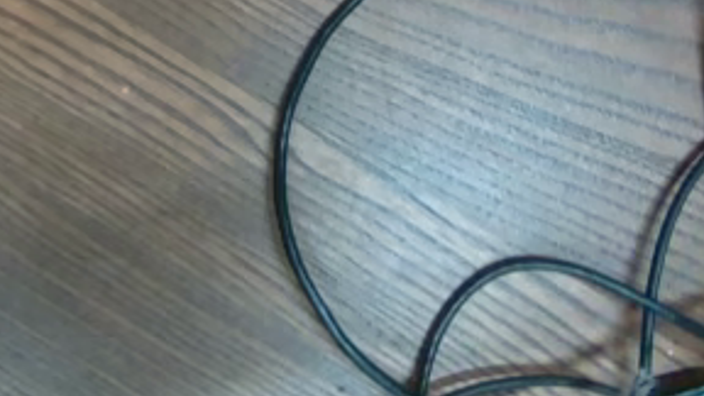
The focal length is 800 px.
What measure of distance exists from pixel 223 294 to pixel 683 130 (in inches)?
7.43

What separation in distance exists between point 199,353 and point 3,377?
75mm

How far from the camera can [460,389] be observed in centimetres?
31.6

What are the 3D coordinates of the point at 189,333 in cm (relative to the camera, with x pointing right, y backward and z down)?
(-6.2, -30.1, 5.2)

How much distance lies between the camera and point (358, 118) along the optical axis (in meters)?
0.306

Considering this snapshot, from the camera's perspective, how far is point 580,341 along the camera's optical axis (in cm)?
32.3

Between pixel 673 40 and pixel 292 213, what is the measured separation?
163 millimetres

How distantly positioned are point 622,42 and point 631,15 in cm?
1.1

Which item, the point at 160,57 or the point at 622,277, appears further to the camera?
the point at 622,277

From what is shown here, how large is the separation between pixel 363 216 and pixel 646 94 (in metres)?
0.120

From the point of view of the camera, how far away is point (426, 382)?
313 mm

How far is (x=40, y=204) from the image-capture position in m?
0.290

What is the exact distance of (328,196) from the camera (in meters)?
0.306

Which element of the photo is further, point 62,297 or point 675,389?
point 675,389

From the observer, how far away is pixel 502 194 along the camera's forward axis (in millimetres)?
316

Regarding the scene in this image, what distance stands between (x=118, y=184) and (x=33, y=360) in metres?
0.074

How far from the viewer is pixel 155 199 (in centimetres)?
29.6

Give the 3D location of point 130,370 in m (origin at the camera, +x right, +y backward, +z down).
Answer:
(-0.084, -0.298, 0.066)

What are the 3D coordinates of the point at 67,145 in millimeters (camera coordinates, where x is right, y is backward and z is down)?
(-108, -290, -20)

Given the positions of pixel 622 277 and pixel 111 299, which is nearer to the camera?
pixel 111 299

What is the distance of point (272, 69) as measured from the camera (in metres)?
0.300
